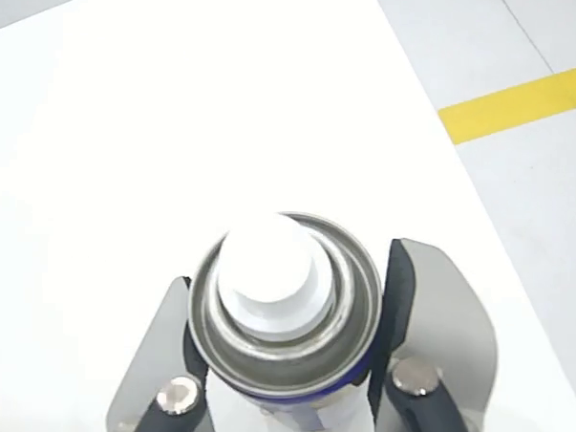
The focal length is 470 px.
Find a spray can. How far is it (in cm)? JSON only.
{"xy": [282, 308], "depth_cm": 8.7}
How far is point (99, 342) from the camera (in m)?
0.219
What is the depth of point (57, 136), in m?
0.265
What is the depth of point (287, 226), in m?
0.091
